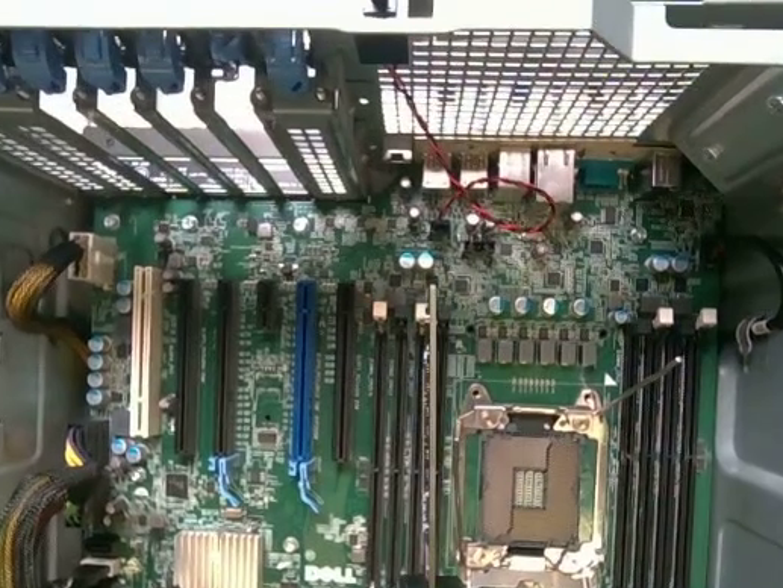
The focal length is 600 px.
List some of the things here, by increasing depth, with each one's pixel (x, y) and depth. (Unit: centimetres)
1. yellow black cable bundle: [24, 294]; 24.4 cm
2. thin red wire: [461, 191]; 26.8 cm
3. yellow black cable bundle: [76, 449]; 27.9 cm

